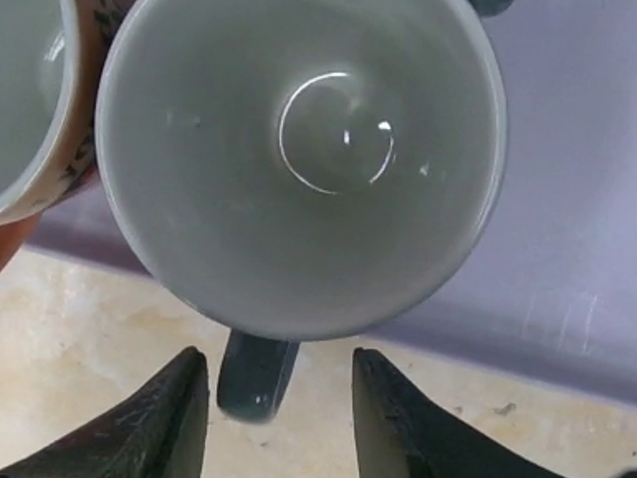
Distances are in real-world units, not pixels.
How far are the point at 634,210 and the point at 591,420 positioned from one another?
0.066 metres

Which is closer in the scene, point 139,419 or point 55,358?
point 139,419

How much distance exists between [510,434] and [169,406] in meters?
0.133

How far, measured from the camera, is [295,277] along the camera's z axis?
0.413ft

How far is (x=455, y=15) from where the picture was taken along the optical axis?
0.102 meters

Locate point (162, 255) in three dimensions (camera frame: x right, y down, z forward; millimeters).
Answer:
(-28, 3, 115)

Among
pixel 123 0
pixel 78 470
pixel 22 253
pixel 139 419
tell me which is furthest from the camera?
pixel 22 253

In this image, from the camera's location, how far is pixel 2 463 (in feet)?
0.750

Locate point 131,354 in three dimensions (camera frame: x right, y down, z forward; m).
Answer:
(-0.063, 0.039, 0.216)

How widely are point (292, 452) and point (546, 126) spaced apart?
13.0 centimetres

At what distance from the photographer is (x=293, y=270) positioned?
0.422 ft

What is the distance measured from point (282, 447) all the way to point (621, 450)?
0.353 ft

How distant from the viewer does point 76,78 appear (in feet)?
0.365

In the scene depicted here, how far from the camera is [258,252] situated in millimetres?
132

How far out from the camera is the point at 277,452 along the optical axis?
0.703ft

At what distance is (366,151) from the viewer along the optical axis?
181 mm

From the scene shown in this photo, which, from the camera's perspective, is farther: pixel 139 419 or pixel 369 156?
pixel 369 156

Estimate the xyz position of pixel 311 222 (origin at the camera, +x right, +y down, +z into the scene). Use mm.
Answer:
(-2, -4, 156)

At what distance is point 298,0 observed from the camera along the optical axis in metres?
0.122

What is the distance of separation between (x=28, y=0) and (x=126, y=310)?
0.097 meters

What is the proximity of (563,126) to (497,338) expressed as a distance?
0.211ft

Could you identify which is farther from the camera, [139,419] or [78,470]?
[139,419]

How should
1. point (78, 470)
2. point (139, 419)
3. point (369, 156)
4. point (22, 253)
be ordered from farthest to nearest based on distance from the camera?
point (22, 253) → point (369, 156) → point (139, 419) → point (78, 470)
